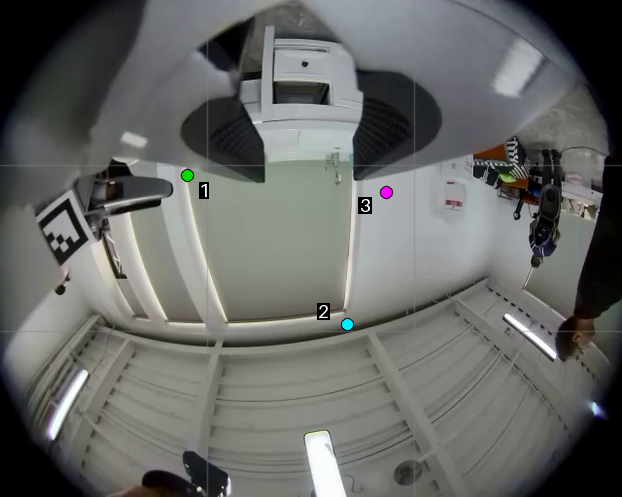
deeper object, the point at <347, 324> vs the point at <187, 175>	point at <347, 324>
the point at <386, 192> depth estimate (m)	1.17
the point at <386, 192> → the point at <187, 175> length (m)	1.81
